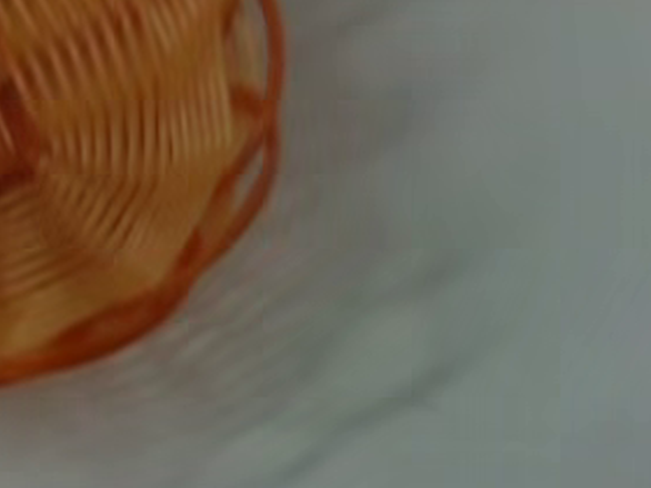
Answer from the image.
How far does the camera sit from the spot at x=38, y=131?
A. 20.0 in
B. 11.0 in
B

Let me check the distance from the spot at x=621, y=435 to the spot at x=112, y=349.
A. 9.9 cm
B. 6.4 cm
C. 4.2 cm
A

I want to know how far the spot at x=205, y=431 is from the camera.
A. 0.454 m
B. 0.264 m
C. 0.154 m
B

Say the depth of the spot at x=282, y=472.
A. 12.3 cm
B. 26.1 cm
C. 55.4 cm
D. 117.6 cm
B

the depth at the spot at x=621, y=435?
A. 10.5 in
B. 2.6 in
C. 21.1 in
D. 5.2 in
A

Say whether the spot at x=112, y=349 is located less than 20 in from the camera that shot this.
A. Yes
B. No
A

